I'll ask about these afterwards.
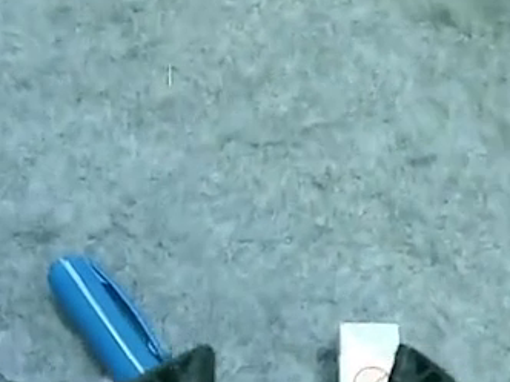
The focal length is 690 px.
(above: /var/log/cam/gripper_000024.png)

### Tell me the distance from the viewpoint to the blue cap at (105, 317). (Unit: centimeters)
18.3

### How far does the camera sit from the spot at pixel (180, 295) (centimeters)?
19.4

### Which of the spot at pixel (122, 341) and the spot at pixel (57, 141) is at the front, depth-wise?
spot at pixel (122, 341)

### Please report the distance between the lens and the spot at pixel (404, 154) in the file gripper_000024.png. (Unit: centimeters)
20.6

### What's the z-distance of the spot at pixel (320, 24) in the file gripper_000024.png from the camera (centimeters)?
22.4

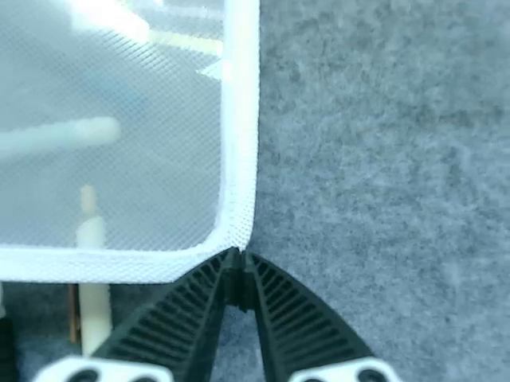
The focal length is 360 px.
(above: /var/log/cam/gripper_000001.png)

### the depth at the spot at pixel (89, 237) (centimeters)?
12.9

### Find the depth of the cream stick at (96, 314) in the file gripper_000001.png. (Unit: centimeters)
13.0

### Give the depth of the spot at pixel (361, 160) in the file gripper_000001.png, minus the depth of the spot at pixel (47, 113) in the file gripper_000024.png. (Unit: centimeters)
-7.8

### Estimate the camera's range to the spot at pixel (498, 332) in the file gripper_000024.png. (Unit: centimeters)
18.5

